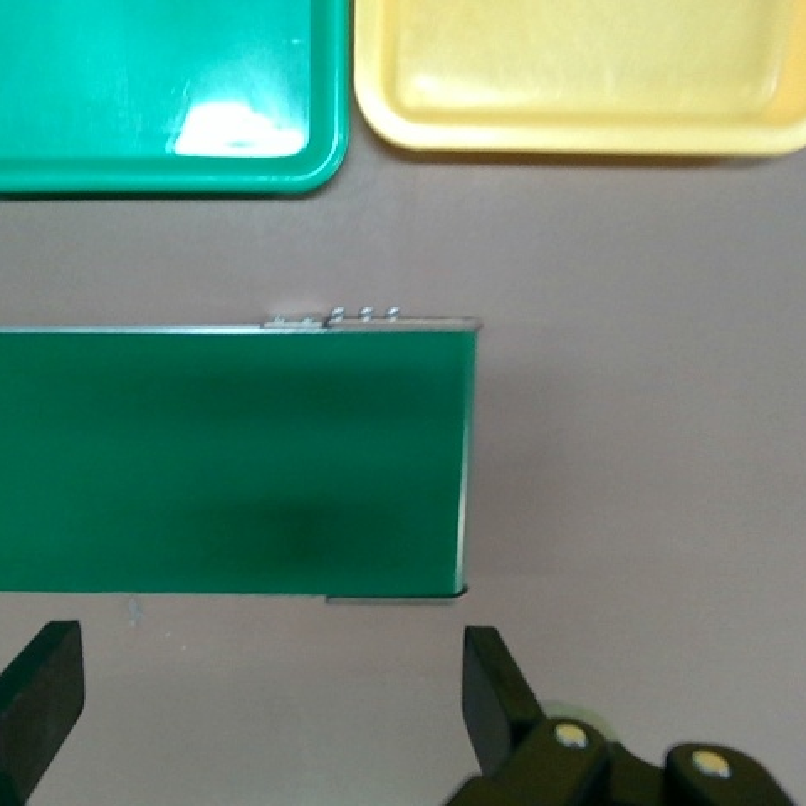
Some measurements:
1. How much left-right adjustment before the fingers are lined up with the green tray near column 24, row 96? No need to be exact.
left 160 mm
2. Distance and direction, both horizontal and vertical, from the gripper's aim to the yellow tray near column 565, row 76? No need to be exact.
right 151 mm, then up 222 mm
3. vertical distance from gripper axis to the green tray near column 24, row 96 (tool frame)? No need to be exact.
up 214 mm
